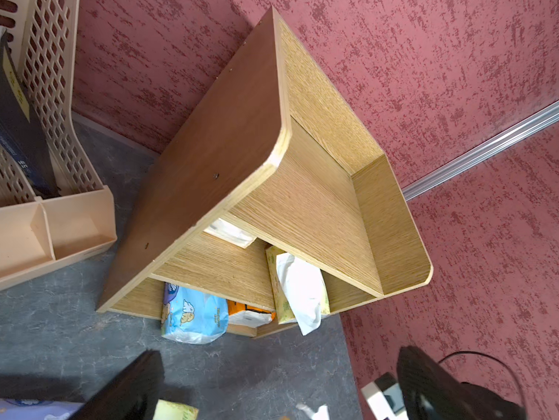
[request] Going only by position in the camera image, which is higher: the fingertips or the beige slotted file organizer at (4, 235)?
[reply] The beige slotted file organizer at (4, 235).
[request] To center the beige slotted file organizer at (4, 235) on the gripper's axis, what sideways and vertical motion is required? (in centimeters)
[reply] 35 centimeters to the left; 7 centimeters down.
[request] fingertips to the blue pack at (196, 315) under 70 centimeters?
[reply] Yep.
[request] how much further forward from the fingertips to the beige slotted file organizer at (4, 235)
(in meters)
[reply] ~0.21 meters.
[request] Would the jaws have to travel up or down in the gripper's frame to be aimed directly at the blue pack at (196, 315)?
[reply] Down.
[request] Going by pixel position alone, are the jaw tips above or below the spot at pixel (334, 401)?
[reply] Above.
